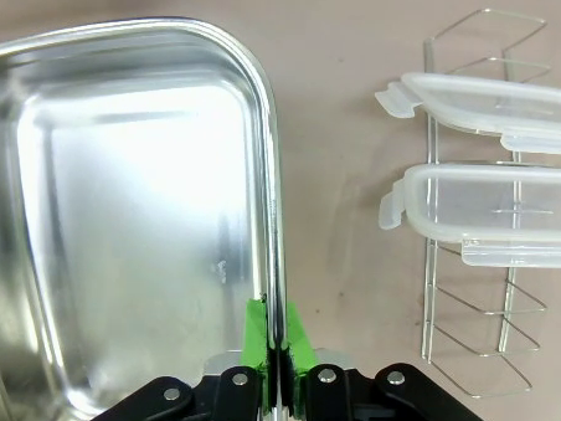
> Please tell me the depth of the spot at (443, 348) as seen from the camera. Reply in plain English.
Measured from the camera, the spot at (443, 348) is 16.2 in away.
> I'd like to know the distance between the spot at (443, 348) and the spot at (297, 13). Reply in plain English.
In the real scene, the spot at (443, 348) and the spot at (297, 13) are separated by 13.6 in, point to point.
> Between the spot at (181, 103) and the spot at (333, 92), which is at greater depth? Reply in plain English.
Comparing how far the spot at (181, 103) and the spot at (333, 92) are from the camera, the farther is the spot at (333, 92).
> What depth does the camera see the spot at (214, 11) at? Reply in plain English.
Seen from the camera, the spot at (214, 11) lies at a depth of 14.7 in.
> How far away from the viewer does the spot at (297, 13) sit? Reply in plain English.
The spot at (297, 13) sits 14.8 in from the camera.
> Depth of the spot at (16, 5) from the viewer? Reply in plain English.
The z-distance from the camera to the spot at (16, 5) is 14.3 in.
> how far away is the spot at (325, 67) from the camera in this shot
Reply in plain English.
By my estimate, the spot at (325, 67) is 15.0 in from the camera.
